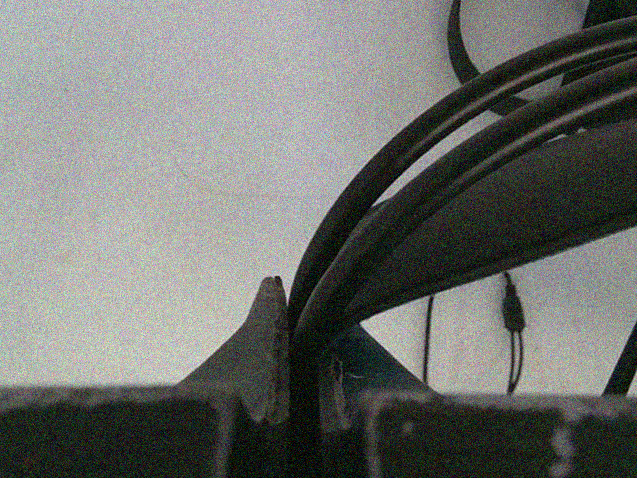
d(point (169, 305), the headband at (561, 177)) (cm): 33.7
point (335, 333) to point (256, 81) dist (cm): 36.1
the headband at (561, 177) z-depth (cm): 9.1
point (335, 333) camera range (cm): 9.5
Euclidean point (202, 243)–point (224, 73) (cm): 13.5
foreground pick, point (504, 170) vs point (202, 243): point (504, 170)
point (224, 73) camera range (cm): 42.3
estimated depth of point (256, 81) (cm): 42.4
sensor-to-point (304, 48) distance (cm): 43.3
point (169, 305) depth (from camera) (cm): 38.9
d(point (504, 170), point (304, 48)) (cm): 36.7
